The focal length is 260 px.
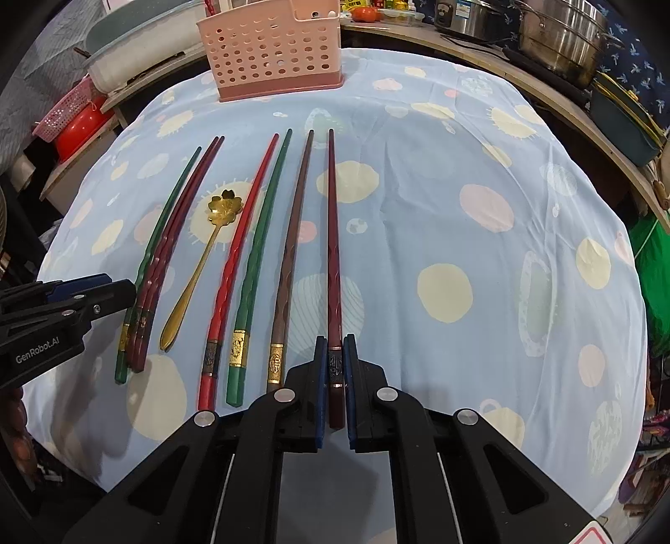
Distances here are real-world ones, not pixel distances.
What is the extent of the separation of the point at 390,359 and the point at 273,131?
0.773ft

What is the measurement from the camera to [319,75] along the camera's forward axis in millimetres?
262

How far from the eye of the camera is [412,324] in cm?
13.1

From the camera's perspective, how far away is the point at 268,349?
0.129 metres

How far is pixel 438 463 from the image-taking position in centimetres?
4.6

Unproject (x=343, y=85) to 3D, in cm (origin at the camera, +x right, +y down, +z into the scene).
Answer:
(0.9, -27.0, 28.3)

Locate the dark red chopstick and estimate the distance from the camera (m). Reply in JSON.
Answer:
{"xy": [333, 251], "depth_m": 0.153}

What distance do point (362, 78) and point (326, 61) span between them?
0.071m

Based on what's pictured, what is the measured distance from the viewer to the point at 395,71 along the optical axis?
29.6cm

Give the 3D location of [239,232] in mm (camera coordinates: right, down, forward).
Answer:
(-65, -33, 164)

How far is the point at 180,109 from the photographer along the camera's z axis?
0.302 metres

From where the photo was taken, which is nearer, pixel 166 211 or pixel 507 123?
pixel 166 211

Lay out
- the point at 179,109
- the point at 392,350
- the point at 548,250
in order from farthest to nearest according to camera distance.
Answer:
the point at 179,109
the point at 548,250
the point at 392,350

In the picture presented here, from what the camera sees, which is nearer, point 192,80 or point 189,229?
point 189,229

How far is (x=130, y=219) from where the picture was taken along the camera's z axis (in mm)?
188

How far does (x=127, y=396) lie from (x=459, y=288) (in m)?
0.217

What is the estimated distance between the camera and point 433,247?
15.2 centimetres

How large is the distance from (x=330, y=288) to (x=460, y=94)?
32.8cm
